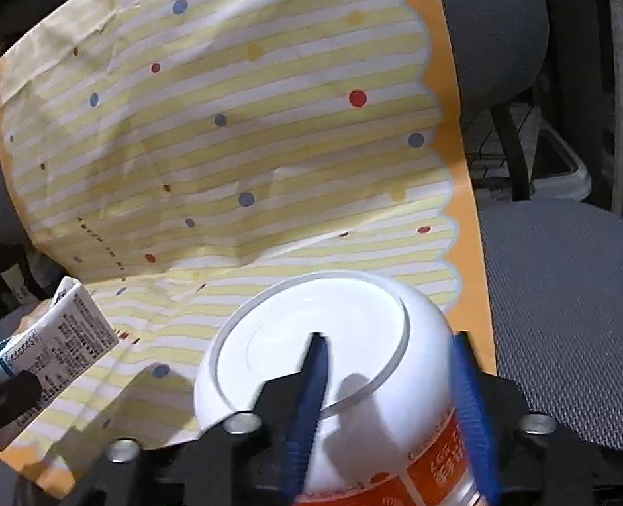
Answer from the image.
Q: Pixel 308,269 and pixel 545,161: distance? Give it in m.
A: 0.424 m
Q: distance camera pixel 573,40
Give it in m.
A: 0.499 m
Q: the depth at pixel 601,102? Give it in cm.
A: 42.5 cm
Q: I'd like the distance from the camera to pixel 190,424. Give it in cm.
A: 23.2 cm
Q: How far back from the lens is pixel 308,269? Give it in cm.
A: 35.0 cm
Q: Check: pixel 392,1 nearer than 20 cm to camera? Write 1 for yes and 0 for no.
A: 0
